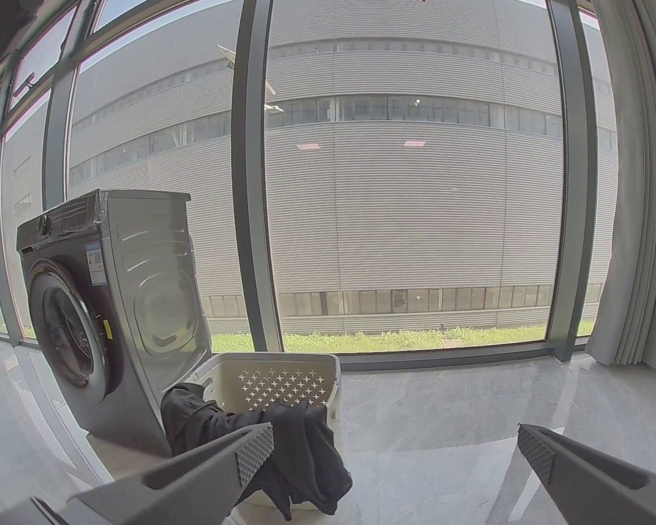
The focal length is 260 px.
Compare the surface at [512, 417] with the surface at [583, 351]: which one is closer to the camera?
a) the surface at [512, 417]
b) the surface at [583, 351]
a
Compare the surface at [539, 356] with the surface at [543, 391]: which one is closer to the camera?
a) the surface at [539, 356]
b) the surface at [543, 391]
b
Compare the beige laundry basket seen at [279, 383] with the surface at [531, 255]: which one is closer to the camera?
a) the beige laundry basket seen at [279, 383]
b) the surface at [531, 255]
a
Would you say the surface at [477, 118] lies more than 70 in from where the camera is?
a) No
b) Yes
a
